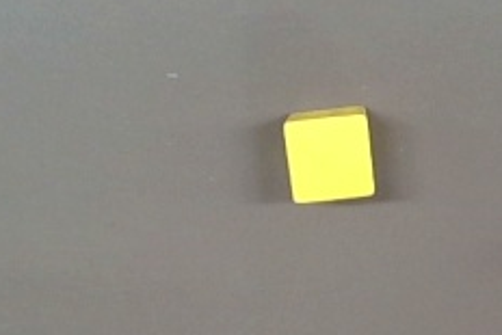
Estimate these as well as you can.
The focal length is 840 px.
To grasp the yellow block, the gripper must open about 52 millimetres.
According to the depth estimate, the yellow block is 494 millimetres from the camera.
